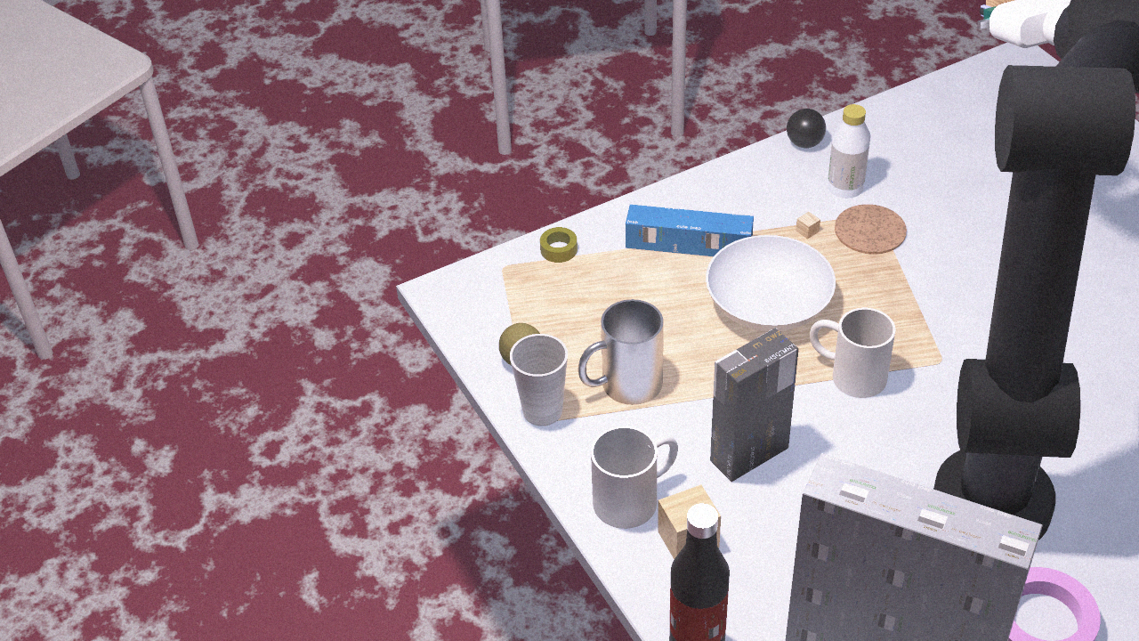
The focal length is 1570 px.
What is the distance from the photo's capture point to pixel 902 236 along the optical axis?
6.990ft

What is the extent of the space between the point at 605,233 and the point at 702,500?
1.719 feet

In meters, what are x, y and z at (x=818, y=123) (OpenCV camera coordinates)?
(0.355, -0.281, 2.237)

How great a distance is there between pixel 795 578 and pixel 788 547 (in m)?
0.245

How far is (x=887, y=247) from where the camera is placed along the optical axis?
211.7 cm

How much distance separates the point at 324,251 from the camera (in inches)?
126.41

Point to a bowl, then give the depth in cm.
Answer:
(770, 282), 207.6 cm

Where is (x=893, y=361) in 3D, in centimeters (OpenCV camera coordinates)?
(40.9, 5.2, 197.6)

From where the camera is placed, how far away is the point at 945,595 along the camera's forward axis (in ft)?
4.774

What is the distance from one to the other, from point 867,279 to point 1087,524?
1.483 ft

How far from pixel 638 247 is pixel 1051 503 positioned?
65.4 cm

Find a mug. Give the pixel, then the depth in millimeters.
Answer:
(859, 351), 1879 millimeters

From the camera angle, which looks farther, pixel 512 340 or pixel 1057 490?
pixel 512 340

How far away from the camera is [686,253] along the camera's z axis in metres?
2.124

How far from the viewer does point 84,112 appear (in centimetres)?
282.4

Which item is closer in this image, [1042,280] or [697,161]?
[1042,280]

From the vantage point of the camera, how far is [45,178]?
134.00 inches

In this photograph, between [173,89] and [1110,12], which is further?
[173,89]

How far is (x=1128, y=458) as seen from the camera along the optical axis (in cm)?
185.6
